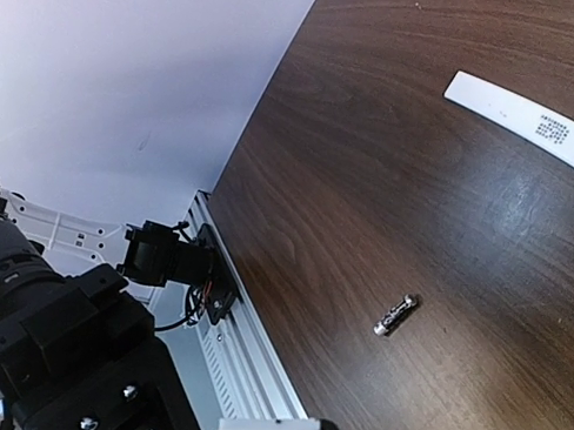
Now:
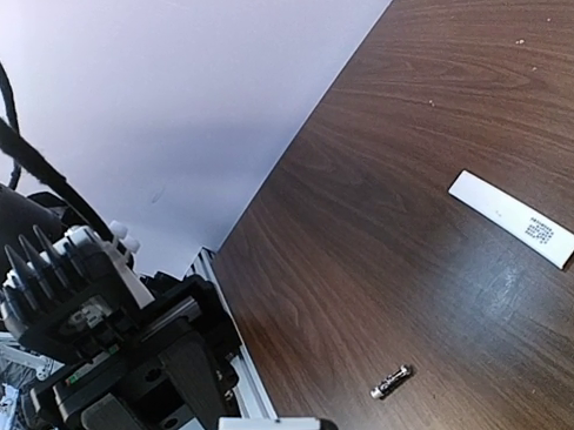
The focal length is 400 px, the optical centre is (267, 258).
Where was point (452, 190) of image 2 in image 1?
[448, 94]
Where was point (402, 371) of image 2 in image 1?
[407, 302]
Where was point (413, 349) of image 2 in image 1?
[418, 276]
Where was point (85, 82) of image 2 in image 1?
[52, 39]
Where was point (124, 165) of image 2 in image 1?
[104, 116]
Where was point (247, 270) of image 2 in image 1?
[242, 207]
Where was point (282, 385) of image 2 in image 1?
[283, 327]
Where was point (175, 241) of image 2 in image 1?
[169, 187]
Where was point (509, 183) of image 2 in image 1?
[512, 80]
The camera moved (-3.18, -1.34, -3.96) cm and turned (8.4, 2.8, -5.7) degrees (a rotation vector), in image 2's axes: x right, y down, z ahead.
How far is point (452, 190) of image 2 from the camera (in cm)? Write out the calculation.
Match in image 1: (448, 94)
Lens distortion: too large to triangulate
Depth ~ 36.9 cm
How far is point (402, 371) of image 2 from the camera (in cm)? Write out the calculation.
Match in image 1: (407, 302)
Lens distortion: too large to triangulate
Depth ~ 32.8 cm
